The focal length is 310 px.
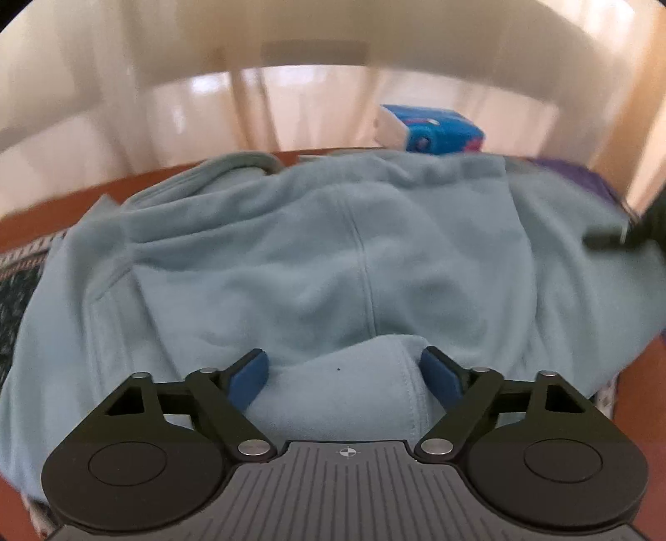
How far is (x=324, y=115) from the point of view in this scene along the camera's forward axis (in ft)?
1.351

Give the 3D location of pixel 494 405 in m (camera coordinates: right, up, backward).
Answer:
(0.045, -0.037, -0.080)

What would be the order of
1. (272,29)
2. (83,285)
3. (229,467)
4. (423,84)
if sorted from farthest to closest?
(423,84)
(272,29)
(83,285)
(229,467)

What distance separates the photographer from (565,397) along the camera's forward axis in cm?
7.0

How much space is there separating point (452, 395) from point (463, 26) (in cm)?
49.7

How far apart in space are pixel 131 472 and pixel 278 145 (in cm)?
45.2

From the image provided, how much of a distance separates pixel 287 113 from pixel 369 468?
17.45 inches

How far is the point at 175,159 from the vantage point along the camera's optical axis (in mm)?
380

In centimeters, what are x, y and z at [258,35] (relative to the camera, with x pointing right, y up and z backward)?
(-10.6, 31.2, -29.4)

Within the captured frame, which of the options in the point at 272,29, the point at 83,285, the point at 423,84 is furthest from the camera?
the point at 423,84

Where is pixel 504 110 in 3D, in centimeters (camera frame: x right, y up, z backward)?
(30.0, 31.7, -45.6)

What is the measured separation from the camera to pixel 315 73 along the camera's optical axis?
0.357 metres

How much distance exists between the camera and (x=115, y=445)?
0.049 metres

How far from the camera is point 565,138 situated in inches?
20.46

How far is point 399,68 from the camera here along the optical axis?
375mm

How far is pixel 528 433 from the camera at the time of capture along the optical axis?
57mm

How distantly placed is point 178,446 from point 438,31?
1.696 feet

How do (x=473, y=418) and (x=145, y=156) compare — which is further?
(x=145, y=156)

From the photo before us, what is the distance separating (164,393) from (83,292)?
0.165m

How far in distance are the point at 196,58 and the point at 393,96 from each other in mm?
289

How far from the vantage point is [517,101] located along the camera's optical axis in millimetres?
442

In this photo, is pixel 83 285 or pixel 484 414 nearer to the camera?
pixel 484 414

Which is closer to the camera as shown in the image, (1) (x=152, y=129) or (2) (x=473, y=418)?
(2) (x=473, y=418)
